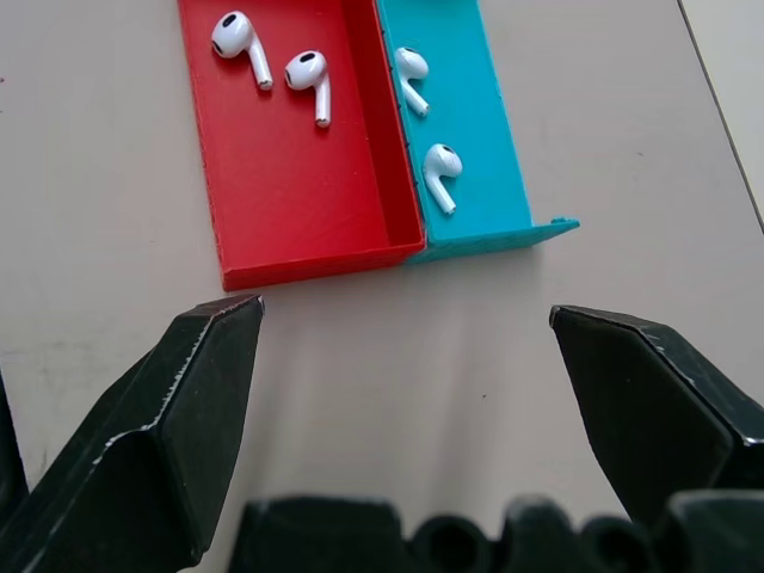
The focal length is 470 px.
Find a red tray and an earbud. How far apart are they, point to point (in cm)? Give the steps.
Red tray: at (312, 202), depth: about 18.7 cm
Earbud: at (234, 36), depth: about 17.8 cm
Gap in the image plane: about 6.8 cm
Depth gap = 18.7 - 17.8 = 0.9 cm
Total distance = sqrt(gap in the image plane^2 + depth gap^2) = sqrt(6.8^2 + 0.9^2) = 6.9 cm
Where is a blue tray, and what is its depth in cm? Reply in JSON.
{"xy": [492, 220], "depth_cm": 21.1}
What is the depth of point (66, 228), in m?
0.158
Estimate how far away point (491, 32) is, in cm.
23.4
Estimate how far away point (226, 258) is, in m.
0.171
